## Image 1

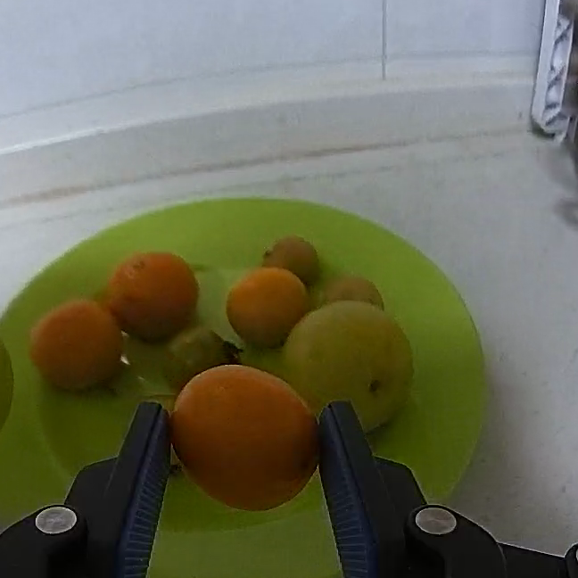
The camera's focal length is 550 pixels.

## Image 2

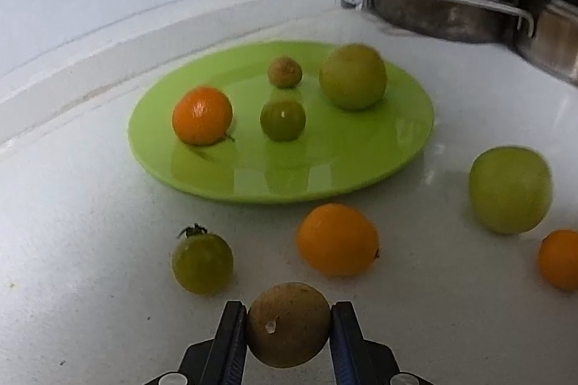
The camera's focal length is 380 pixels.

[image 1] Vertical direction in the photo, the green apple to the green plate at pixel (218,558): down.
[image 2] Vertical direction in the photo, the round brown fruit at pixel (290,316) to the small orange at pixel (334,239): up.
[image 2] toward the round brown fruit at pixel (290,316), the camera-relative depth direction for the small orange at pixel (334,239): closer
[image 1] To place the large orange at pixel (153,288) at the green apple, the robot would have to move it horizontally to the right in the image.
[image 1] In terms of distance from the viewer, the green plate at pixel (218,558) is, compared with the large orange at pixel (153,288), closer.
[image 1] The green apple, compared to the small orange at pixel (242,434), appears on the right side in the image.
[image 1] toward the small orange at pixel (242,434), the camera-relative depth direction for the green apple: closer
